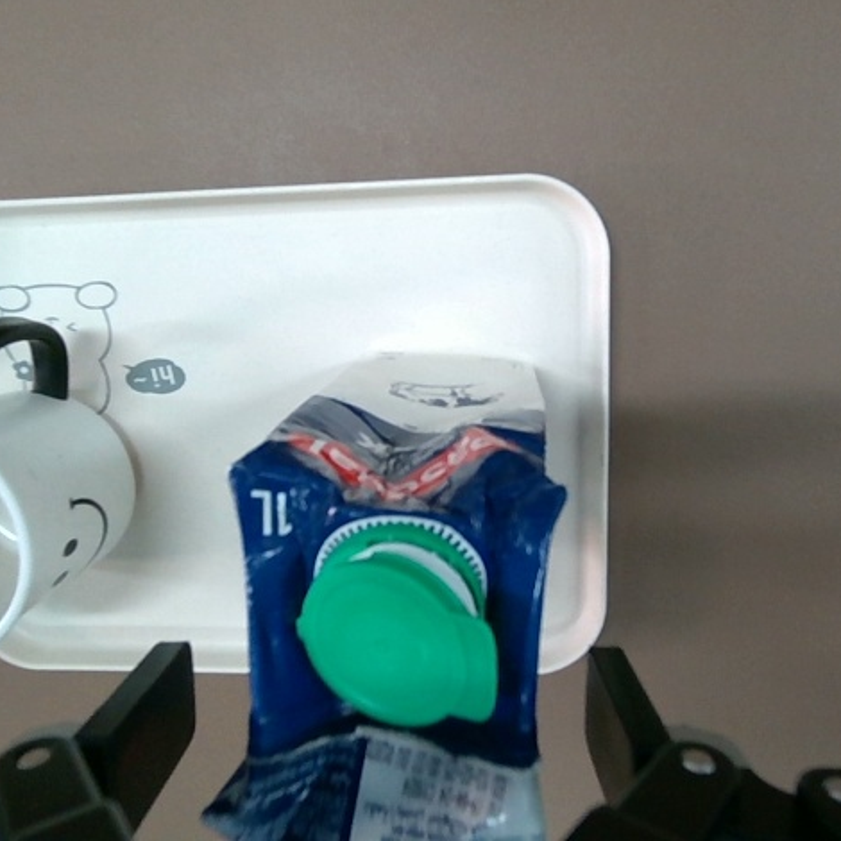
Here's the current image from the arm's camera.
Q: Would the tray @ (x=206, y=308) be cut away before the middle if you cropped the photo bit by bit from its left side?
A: Yes
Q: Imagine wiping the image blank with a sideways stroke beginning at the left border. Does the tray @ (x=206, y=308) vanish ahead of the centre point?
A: Yes
